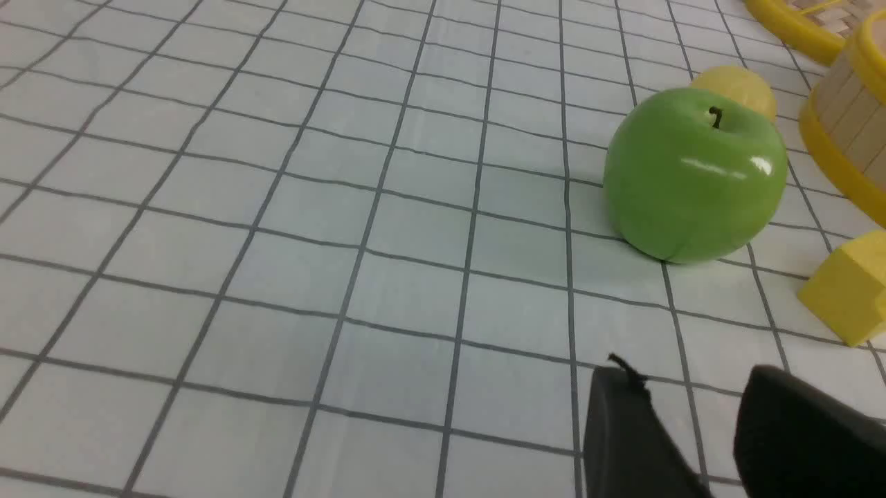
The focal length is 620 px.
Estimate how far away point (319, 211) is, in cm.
28.5
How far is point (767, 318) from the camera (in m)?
0.289
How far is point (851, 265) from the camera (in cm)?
27.4
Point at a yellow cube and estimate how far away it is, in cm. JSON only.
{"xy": [841, 294], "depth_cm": 28.2}
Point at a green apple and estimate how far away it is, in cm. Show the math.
Pixel: (696, 156)
Edge pixels: (612, 139), (770, 216)
Size in the image = √((770 − 612)² + (216 − 139)²) = 176 px
Physical size ≈ 7.5 cm
Distance = focal length × physical size ÷ size in the image = 620 × 7.5 ÷ 176 = 26.4 cm
